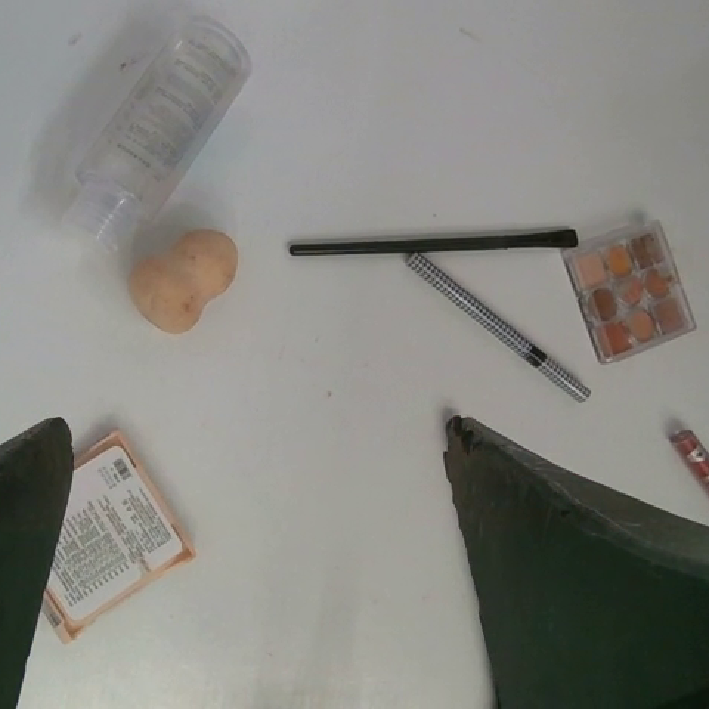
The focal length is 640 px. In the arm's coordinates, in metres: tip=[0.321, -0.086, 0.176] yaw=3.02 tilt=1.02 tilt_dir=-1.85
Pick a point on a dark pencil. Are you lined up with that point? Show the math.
Dark pencil: pixel (541, 240)
Where the gripper would land if lowered vertically: (179, 434)
Error right in the picture ≈ 0.204 m
Error up in the picture ≈ 0.109 m
Picture right, in the arm's axes = (cos(yaw), sin(yaw)) = (cos(3.02), sin(3.02)) = (-0.993, 0.121)
Picture up, in the arm's axes = (-sin(yaw), cos(yaw)) = (-0.121, -0.993)
Move = error right · picture right + error up · picture up = 0.204 · (-0.993, 0.121) + 0.109 · (-0.121, -0.993) = (-0.216, -0.084) m
Target = tip + move = (0.321, -0.086) + (-0.216, -0.084) = (0.105, -0.170) m
Distance to move = √((-0.216)² + (-0.084)²) = 0.232 m
Lined up (within 0.02 m)? 0.232 ≥ 0.02, so no
